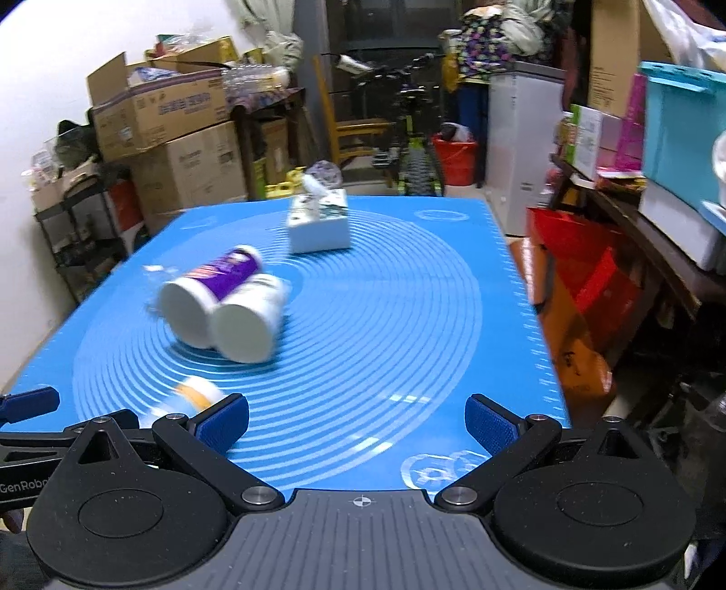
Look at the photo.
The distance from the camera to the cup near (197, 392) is 8.8 in.
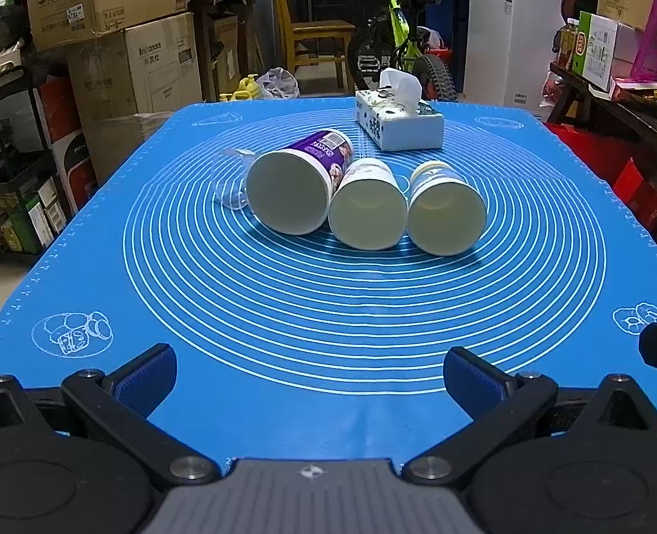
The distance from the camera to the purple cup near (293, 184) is 13.5 in.
